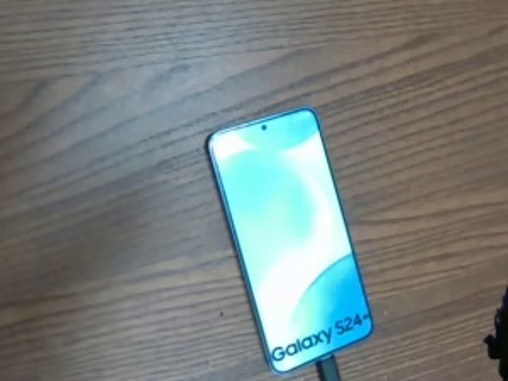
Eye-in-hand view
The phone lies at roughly 35.2 centimeters from the camera.
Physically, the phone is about 15.8 centimeters in length.
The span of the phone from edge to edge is 7.3 centimeters.
